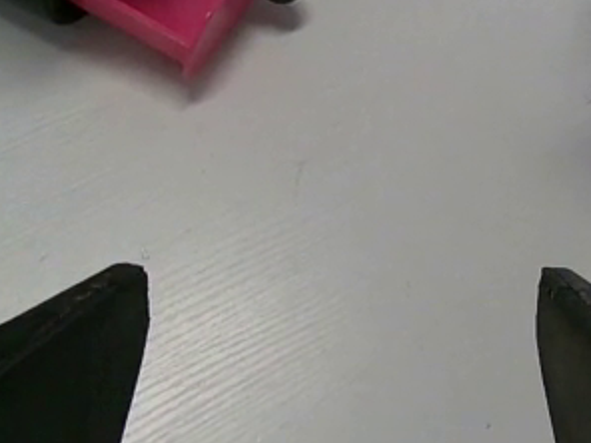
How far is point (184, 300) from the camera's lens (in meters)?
0.396

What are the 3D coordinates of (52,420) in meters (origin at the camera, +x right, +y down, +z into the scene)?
(-0.033, 0.027, 0.111)

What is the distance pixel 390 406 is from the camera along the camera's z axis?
1.265ft

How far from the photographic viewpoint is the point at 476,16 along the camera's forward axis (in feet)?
1.695

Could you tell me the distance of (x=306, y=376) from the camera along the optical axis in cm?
38.6

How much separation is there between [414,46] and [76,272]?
0.249m

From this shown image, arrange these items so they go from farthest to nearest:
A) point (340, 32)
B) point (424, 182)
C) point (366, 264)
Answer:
point (340, 32) → point (424, 182) → point (366, 264)

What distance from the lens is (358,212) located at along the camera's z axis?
1.420ft

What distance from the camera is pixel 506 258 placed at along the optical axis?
43.4cm

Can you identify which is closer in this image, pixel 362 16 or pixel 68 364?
pixel 68 364

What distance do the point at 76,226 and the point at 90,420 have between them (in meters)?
0.293

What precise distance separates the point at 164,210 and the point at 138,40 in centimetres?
11.3

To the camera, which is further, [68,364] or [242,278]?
[242,278]

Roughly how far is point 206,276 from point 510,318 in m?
0.163

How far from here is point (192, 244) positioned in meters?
0.410

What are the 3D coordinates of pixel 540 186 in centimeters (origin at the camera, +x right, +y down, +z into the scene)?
(14.7, -2.1, 46.0)

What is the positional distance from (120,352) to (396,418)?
0.267m

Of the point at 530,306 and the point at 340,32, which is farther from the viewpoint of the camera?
the point at 340,32

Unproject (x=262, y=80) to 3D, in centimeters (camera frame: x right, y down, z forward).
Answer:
(-1.9, -8.3, 46.5)

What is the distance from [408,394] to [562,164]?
18.1 cm

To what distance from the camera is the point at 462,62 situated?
496mm

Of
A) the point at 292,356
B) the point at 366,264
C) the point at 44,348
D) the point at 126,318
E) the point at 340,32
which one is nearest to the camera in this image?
the point at 44,348

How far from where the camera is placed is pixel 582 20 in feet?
1.745
